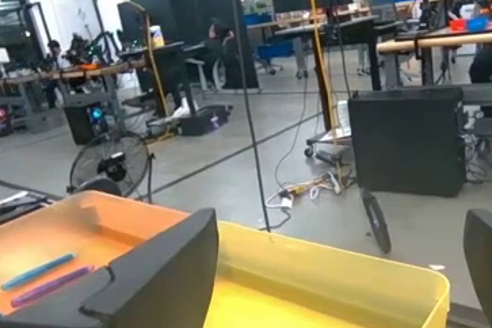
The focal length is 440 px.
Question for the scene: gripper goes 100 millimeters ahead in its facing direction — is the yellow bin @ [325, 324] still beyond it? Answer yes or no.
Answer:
yes
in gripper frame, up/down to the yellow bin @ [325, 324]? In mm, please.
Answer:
down by 208 millimeters
